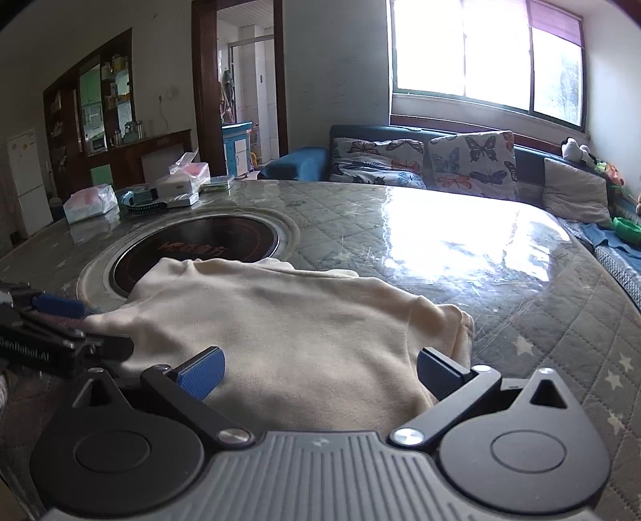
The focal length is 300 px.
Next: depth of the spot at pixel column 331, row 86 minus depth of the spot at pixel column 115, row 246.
~1.46 m
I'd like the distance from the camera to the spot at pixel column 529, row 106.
~1.96 m
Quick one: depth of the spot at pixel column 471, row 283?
~0.28 m
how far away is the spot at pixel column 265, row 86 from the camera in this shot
~3.84 m
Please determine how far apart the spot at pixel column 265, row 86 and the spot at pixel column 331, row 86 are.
~2.67 m
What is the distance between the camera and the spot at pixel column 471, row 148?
~1.61 m
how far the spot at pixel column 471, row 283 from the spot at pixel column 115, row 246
~0.50 m
